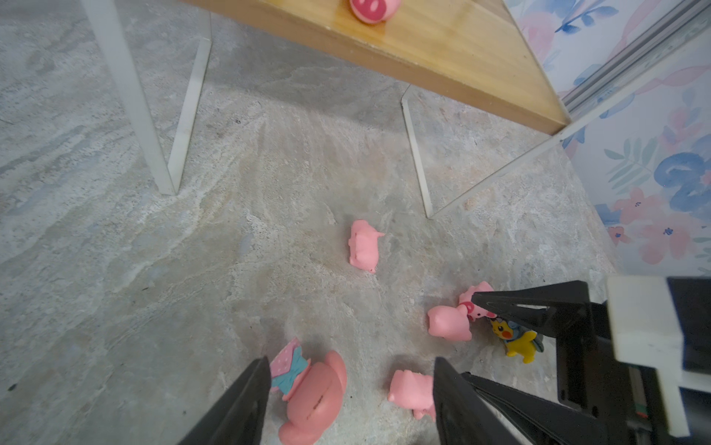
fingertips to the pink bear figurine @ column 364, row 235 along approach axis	14.7cm
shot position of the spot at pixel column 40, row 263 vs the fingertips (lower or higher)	higher
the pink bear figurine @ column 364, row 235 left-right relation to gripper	right
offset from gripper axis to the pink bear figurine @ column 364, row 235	right: 1.3cm, down: 2.7cm
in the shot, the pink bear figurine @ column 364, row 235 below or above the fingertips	above
